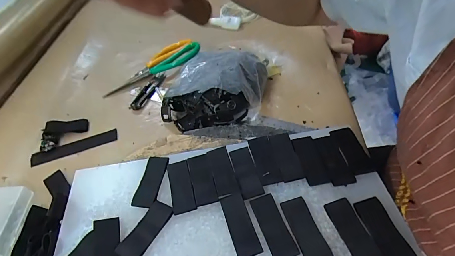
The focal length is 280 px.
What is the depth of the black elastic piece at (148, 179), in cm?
33.7
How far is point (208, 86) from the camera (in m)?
0.411
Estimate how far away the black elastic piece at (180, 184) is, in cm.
32.8
